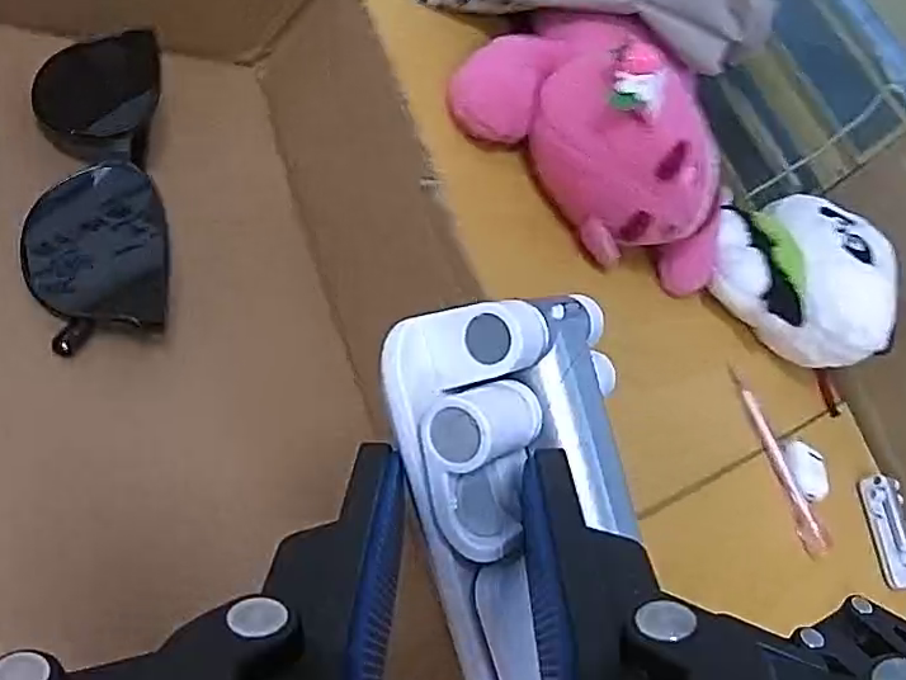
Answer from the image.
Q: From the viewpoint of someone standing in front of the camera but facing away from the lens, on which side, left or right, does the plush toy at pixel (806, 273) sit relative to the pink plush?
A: Right.
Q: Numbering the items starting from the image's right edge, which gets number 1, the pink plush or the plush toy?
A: The plush toy.
